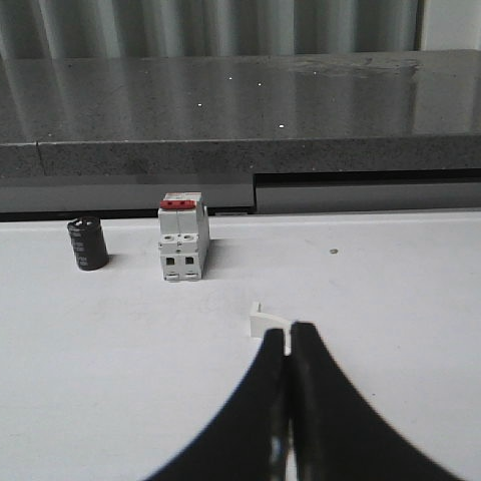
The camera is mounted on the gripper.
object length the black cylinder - 5.4 centimeters
